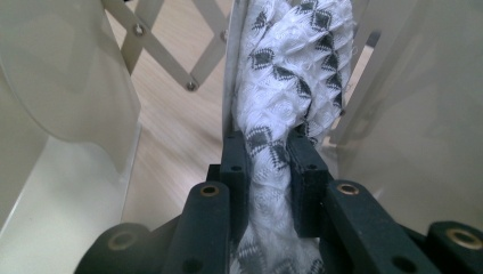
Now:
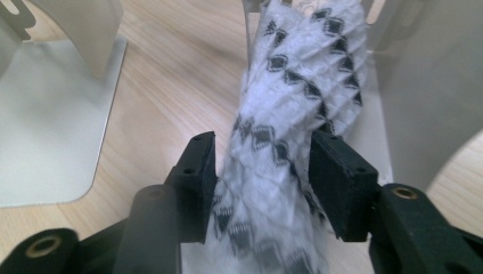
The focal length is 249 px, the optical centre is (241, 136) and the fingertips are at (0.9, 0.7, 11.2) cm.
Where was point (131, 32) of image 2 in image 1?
[144, 117]
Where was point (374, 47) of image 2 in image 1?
[337, 141]
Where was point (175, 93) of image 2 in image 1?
[179, 176]
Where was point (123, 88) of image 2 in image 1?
[137, 171]
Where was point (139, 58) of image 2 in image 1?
[150, 143]
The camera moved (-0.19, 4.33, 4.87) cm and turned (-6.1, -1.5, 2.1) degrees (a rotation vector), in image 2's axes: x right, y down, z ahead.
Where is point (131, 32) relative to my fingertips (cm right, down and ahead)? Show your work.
In image 1: (144, 117)
Lens distortion: small
With the camera's turn undone = (144, 117) rotated by (6.1, 1.5, -2.1) degrees = (149, 94)
Parallax in y = 94 - 32 = 62 px
Pixels from centre = 94 - 136 = -42 px
Depth = (focal length * move down - pixels from centre * move ahead) / parallax = (249 * 4.33 - (-42) * 4.87) / 62 = (1078.17 - (-204.54)) / 62 = 1282.71 / 62 = 20.7 cm
Right of the camera = (x - centre x) * depth / focal length = (131 - 241) * 20.7 / 249 = -9.1 cm
Down from the camera = (y - centre y) * depth / focal length = (32 - 136) * 20.7 / 249 = -8.6 cm
Offset = (right, down, depth) - fingertips = (-9.1, -8.6, 20.7) - (0.9, 0.7, 11.2) = (-10.0, -9.3, 9.5) cm
Between the fingers? no
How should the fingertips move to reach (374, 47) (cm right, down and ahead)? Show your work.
In image 1: (337, 141)
Lens distortion: small
With the camera's turn undone = (337, 141) rotated by (6.1, 1.5, -2.1) degrees = (345, 111)
Parallax in y = 111 - 47 = 64 px
Pixels from centre = 111 - 136 = -25 px
Depth = (focal length * move down - pixels from centre * move ahead) / parallax = (249 * 4.33 - (-25) * 4.87) / 64 = (1078.17 - (-121.75)) / 64 = 1199.92 / 64 = 18.7 cm
Right of the camera: about 10.1 cm
Down from the camera: about -6.8 cm
Offset = (right, down, depth) - fingertips = (10.1, -6.8, 18.7) - (0.9, 0.7, 11.2) = (9.2, -7.5, 7.5) cm
Between the fingers? no
